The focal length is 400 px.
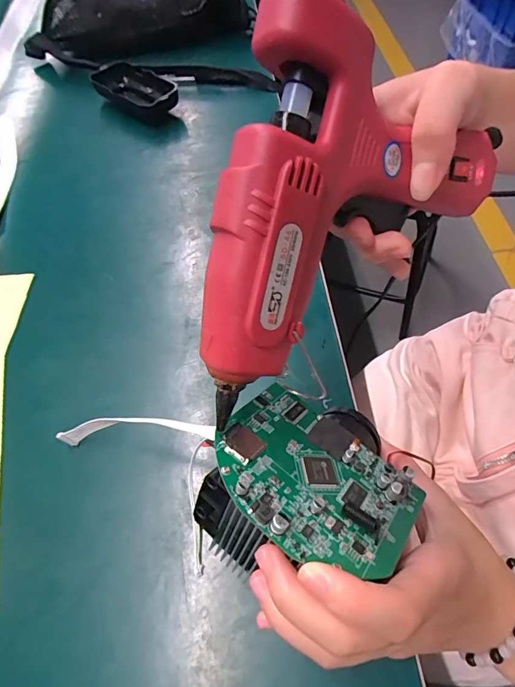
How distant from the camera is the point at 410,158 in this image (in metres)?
0.173

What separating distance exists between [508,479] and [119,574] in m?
0.259

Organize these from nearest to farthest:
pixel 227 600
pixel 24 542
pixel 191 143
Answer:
pixel 227 600, pixel 24 542, pixel 191 143

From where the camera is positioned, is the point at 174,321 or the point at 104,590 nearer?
the point at 104,590

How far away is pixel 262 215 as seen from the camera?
14.4cm

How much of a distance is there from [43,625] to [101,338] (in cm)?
17.8

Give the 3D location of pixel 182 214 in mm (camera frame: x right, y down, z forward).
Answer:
(-70, -120, 375)

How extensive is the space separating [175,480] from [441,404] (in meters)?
0.244

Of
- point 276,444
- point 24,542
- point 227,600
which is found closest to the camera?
point 276,444

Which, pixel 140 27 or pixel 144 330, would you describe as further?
pixel 140 27

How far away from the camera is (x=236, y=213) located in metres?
0.145

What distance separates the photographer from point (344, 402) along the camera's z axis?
26.9cm

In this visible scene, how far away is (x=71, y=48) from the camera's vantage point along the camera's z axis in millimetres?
513

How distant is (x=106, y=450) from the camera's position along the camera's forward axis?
26.5 centimetres

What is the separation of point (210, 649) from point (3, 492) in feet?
0.521

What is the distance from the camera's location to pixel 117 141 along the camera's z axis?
17.45 inches

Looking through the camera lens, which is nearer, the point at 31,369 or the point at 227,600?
the point at 227,600

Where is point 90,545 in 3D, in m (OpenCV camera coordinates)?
(-0.097, 0.118, 0.236)

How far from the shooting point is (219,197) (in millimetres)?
150

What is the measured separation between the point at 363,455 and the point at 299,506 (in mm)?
48

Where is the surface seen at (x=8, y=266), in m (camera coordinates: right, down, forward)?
(-0.215, -0.067, 0.358)

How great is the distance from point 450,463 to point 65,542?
0.981 feet

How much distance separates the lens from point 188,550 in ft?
0.752
